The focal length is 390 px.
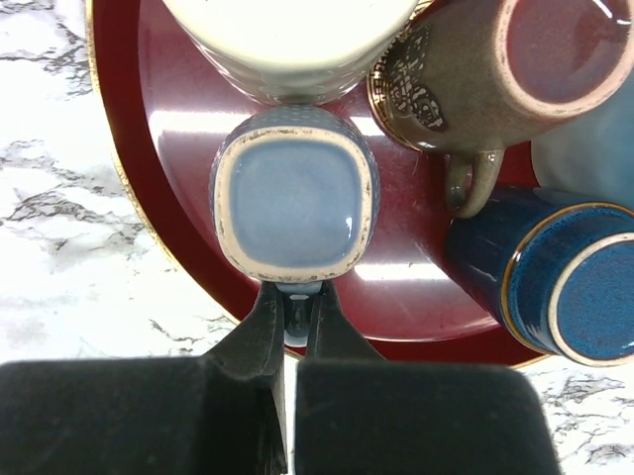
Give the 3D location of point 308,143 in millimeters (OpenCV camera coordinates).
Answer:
(-3, -25, 101)

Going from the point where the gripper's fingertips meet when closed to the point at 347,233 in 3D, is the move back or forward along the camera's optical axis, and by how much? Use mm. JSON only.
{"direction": "back", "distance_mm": 44}

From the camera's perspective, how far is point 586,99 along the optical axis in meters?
0.108

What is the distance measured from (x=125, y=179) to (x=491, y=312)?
166 millimetres

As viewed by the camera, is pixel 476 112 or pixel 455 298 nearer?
pixel 476 112

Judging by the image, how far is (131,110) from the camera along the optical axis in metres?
0.170

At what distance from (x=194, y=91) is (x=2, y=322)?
0.161m

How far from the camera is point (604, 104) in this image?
5.88 inches

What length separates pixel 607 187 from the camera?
0.505 ft

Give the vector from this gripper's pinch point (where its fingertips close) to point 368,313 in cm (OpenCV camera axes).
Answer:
(3.3, 2.1, 6.4)

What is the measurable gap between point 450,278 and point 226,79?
152 millimetres

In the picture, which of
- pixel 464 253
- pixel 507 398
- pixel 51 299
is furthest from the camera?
pixel 51 299

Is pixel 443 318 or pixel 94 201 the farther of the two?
pixel 443 318

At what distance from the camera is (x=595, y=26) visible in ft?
0.339

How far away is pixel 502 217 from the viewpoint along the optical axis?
0.162m

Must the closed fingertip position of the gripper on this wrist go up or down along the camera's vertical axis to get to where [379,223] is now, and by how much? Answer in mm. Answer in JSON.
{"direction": "up", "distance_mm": 28}

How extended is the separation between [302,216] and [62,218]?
0.155 m

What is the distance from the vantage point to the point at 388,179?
0.645ft

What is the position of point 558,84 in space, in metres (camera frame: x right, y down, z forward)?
(0.066, -0.043, 0.107)

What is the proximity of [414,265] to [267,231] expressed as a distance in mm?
123

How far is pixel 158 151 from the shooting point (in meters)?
0.183

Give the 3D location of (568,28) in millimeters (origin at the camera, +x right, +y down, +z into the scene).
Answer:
(67, -57, 103)

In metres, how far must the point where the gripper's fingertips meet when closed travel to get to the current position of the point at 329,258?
0.045

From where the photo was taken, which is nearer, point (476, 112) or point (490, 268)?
point (476, 112)

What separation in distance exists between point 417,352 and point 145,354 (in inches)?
5.95

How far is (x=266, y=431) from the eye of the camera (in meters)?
0.060

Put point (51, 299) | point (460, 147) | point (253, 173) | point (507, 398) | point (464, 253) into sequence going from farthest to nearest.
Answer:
point (51, 299) > point (464, 253) > point (460, 147) > point (253, 173) > point (507, 398)
